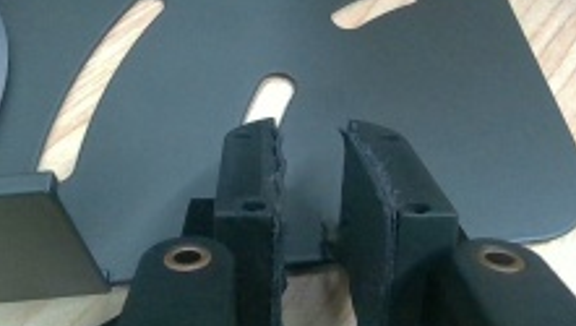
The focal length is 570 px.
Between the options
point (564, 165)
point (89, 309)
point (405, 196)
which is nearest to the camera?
point (405, 196)

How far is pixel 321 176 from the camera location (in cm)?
11.9

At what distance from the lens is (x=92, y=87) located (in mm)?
126

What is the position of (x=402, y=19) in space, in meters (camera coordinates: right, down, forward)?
(0.029, -0.036, 0.144)

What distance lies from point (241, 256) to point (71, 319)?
0.051 meters

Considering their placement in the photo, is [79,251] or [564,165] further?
[564,165]

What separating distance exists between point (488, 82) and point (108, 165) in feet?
0.291

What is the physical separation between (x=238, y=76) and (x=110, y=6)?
0.039m

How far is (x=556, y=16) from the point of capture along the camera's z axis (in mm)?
150

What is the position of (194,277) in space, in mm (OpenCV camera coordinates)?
(-10, 12, 59)

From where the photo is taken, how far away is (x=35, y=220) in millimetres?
76

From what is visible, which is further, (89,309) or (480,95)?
(480,95)

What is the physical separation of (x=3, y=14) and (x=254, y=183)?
9.9cm

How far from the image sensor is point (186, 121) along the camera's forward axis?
12.3cm

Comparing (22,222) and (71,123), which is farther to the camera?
(71,123)

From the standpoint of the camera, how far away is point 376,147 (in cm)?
8.3

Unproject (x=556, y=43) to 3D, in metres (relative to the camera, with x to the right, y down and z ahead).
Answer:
(0.067, -0.030, 0.145)

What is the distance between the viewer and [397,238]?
0.224ft

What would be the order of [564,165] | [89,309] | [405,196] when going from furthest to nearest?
[564,165] → [89,309] → [405,196]

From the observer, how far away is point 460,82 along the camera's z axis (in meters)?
0.134

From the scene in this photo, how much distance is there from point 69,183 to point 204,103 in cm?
3.4

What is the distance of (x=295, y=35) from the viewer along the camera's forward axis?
139 mm

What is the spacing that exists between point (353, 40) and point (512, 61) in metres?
0.039
